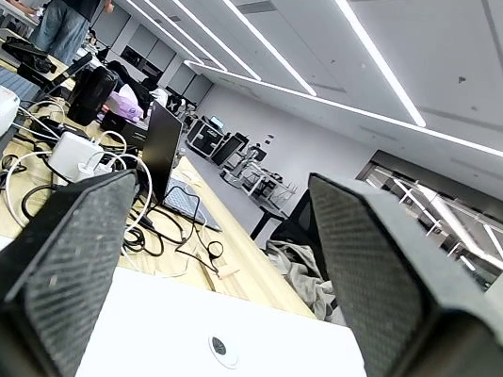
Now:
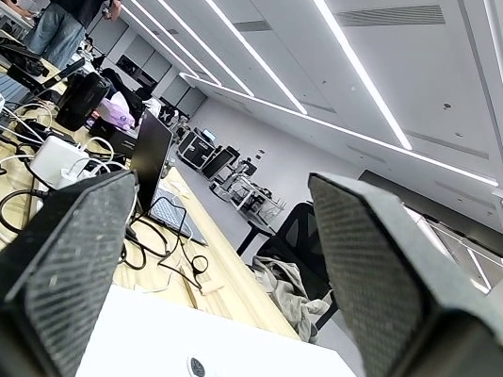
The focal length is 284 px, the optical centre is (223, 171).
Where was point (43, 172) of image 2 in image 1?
[61, 168]
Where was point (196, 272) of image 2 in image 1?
[212, 257]
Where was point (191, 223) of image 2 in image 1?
[205, 211]
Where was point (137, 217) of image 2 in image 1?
[153, 206]
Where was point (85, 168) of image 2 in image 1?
[100, 161]
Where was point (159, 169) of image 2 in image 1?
[171, 159]
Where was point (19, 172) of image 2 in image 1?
[38, 169]
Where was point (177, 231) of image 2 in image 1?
[192, 218]
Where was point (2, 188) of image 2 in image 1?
[24, 184]
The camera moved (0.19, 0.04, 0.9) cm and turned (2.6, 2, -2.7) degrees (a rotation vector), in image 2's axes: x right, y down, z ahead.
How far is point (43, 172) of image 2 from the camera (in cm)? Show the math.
Match in image 1: (61, 168)
Lens distortion: small
Corrected for the turn = (61, 168) rotated by (-2.6, -2, 2.7) degrees = (48, 173)
Disparity in x = 48 - 43 = 5 px, too small to triangulate
Depth by eye ≈ 48.4 cm
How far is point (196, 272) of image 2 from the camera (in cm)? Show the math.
Match in image 1: (212, 257)
Lens distortion: small
Corrected for the turn = (212, 257) rotated by (-2.6, -2, 2.7) degrees = (197, 271)
Disparity in x = 197 - 196 = 1 px, too small to triangulate
Depth by eye ≈ 68.3 cm
